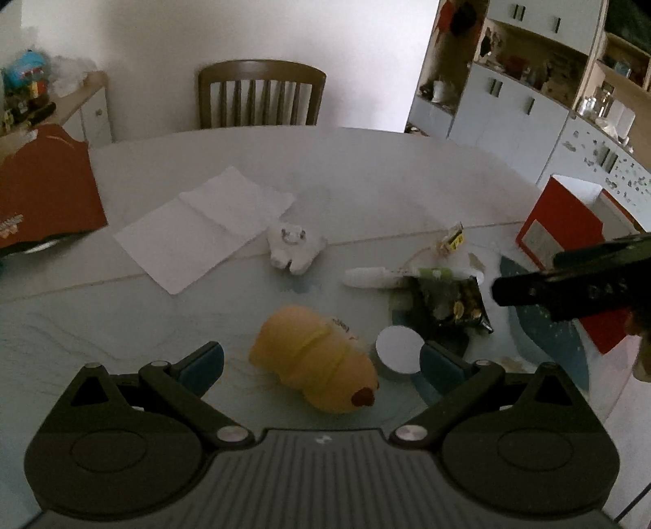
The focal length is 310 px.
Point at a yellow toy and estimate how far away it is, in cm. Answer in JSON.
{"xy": [313, 358], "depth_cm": 15.5}
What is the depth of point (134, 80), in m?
0.748
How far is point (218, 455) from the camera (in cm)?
5.1
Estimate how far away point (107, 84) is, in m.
0.704
